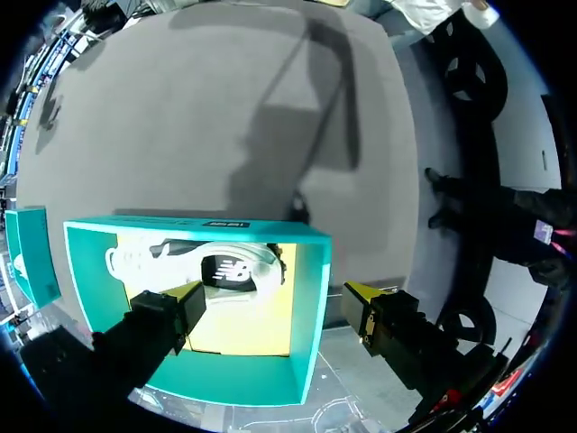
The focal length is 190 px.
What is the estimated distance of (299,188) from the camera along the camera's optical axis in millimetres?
311

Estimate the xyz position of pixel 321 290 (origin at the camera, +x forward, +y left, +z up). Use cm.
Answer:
(18.4, -4.0, -7.6)

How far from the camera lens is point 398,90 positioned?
32.1 centimetres

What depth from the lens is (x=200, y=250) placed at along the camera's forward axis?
206 millimetres

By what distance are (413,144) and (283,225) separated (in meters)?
0.352

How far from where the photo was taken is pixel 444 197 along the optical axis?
121.7 centimetres

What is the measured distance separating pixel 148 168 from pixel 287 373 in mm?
462

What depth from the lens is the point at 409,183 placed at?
34.0 centimetres

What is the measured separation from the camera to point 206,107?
28.0 centimetres

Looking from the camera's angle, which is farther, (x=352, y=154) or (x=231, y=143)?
(x=352, y=154)

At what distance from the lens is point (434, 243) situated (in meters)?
1.232

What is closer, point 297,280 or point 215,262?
point 215,262

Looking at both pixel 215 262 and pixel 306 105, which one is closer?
pixel 215 262

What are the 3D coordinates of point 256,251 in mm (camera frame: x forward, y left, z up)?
(217, 30, -41)

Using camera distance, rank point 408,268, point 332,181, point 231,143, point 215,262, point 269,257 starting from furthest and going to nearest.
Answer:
point 408,268
point 332,181
point 231,143
point 215,262
point 269,257

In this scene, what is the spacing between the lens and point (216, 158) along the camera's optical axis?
0.291 m

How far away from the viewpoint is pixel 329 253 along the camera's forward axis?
0.181 m

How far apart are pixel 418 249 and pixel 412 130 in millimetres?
1270

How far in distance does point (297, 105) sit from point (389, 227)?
29.0cm

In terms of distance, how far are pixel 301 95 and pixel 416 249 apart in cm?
145.8

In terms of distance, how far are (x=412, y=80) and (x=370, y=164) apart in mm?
1749

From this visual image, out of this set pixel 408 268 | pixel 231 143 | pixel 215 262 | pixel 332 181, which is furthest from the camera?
pixel 408 268

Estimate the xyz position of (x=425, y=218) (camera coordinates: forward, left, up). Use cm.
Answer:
(120.9, -113.3, -2.2)
